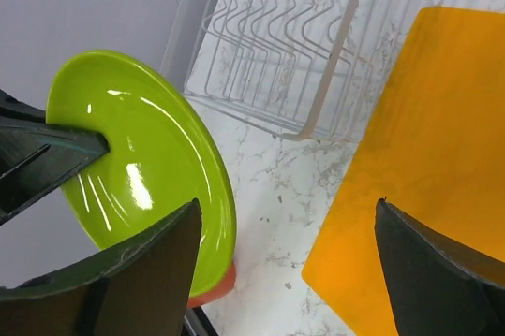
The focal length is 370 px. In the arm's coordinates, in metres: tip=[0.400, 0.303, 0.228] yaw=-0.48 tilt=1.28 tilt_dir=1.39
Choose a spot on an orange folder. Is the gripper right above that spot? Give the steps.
Orange folder: at (480, 130)
Spot straight below the gripper: (469, 237)
Error right in the picture ≈ 0.022 m
Error up in the picture ≈ 0.085 m
Picture right, in the arm's axes = (cos(yaw), sin(yaw)) = (cos(-0.48), sin(-0.48)) = (0.887, -0.462)
Picture up, in the arm's axes = (-sin(yaw), cos(yaw)) = (0.462, 0.887)
Move = error right × picture right + error up × picture up = 0.022 × (0.887, -0.462) + 0.085 × (0.462, 0.887) = (0.059, 0.065) m
Goal = tip + move = (0.400, 0.303) + (0.059, 0.065) = (0.459, 0.368) m
Length of the move = √(0.059² + 0.065²) = 0.088 m
Lined up (within 0.02 m)? 0.088 ≥ 0.02, so no
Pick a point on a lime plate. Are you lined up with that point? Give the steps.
Lime plate: at (164, 163)
Spot straight below the gripper: (469, 237)
Error right in the picture ≈ -0.092 m
Error up in the picture ≈ 0.037 m
Picture right, in the arm's axes = (cos(yaw), sin(yaw)) = (cos(-0.48), sin(-0.48)) = (0.887, -0.462)
Picture up, in the arm's axes = (-sin(yaw), cos(yaw)) = (0.462, 0.887)
Move = error right × picture right + error up × picture up = -0.092 × (0.887, -0.462) + 0.037 × (0.462, 0.887) = (-0.065, 0.075) m
Goal = tip + move = (0.400, 0.303) + (-0.065, 0.075) = (0.335, 0.378) m
Length of the move = √((-0.065)² + 0.075²) = 0.099 m
Lined up (within 0.02 m)? 0.099 ≥ 0.02, so no
